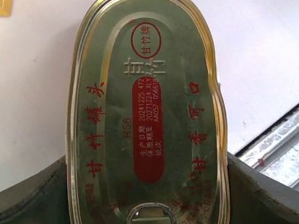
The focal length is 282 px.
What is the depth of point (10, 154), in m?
0.195
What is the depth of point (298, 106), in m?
0.219
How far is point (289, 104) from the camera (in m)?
0.218
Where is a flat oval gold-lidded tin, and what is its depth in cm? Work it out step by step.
Position in the image: (146, 158)
Edge pixels: (67, 142), (226, 137)
Span in the image = sqrt((226 - 67)**2 + (142 - 137)**2) = 159 px
Real span ~ 7.1 cm
Distance from the camera = focal length * real span / span in the image = 282 * 7.1 / 159 = 12.6 cm
